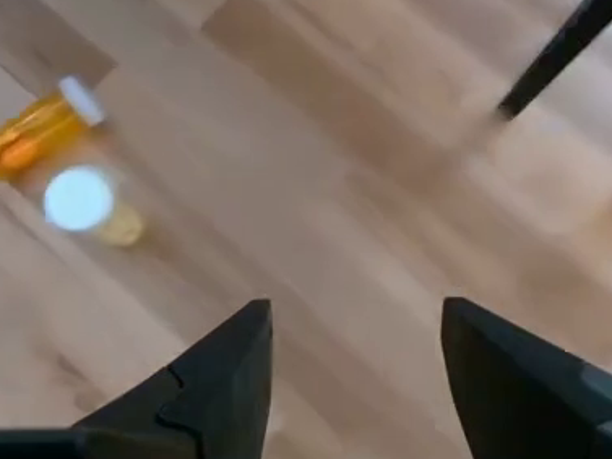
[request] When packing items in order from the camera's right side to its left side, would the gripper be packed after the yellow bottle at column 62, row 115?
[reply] no
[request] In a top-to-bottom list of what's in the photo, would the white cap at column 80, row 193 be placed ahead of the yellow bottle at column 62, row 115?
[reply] no
